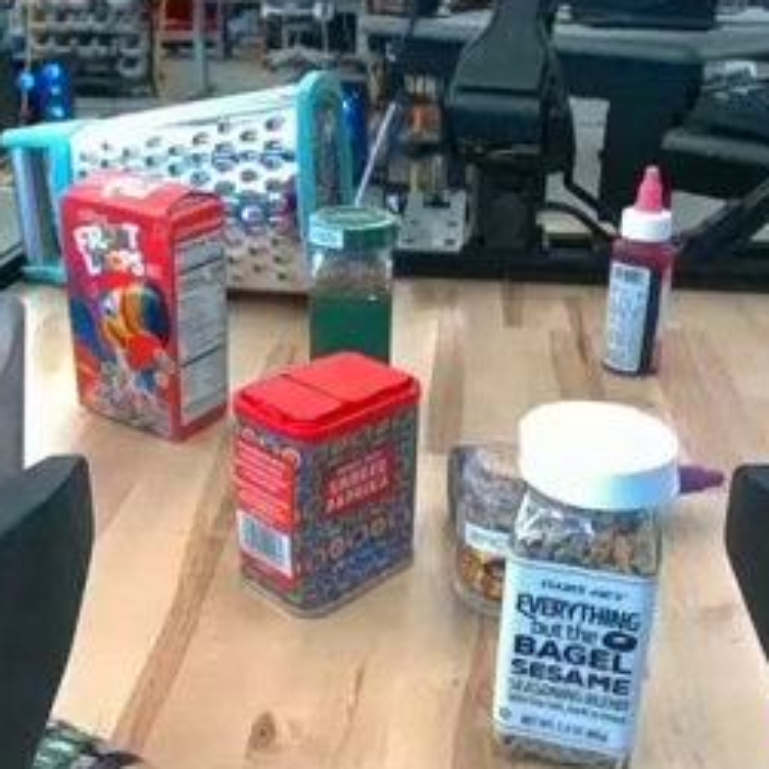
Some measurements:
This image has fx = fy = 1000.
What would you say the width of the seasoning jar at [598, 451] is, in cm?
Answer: 4.4 cm, roughly.
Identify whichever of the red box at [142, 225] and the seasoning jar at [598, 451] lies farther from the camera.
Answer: The red box is more distant.
